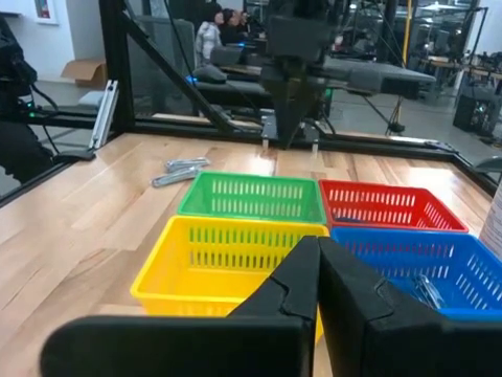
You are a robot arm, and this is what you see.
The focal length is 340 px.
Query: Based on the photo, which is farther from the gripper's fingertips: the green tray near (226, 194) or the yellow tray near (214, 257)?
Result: green tray
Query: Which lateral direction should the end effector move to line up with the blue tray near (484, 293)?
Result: right
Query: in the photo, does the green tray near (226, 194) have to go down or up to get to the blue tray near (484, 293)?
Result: down
